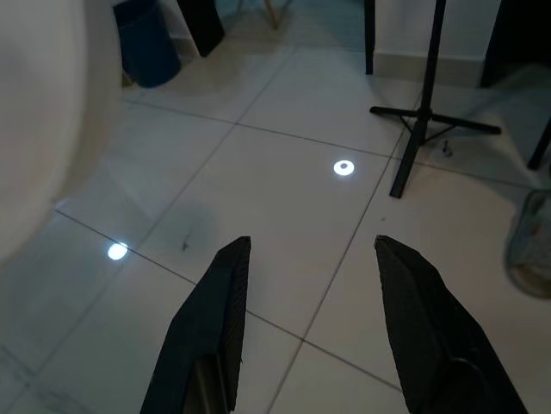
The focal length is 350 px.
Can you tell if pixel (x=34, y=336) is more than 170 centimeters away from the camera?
No

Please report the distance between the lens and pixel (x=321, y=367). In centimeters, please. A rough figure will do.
75

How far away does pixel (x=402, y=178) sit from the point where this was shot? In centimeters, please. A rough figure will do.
92

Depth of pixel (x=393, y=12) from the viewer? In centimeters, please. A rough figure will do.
100

